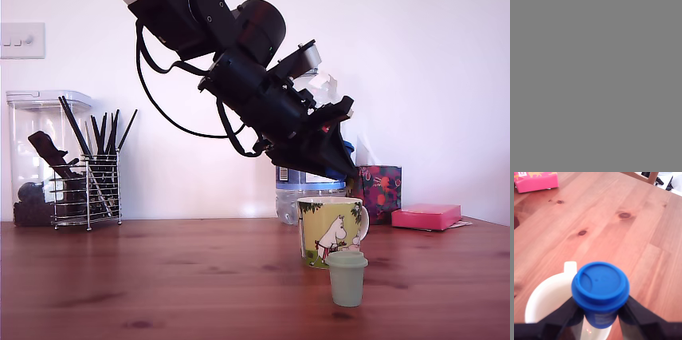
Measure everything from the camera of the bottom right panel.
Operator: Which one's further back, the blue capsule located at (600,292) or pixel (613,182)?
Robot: pixel (613,182)
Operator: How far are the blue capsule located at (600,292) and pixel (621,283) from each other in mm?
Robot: 12 mm
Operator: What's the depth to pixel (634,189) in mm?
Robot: 405 mm
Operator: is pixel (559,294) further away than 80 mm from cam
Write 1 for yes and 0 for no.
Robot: 1
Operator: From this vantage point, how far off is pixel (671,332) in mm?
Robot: 54 mm
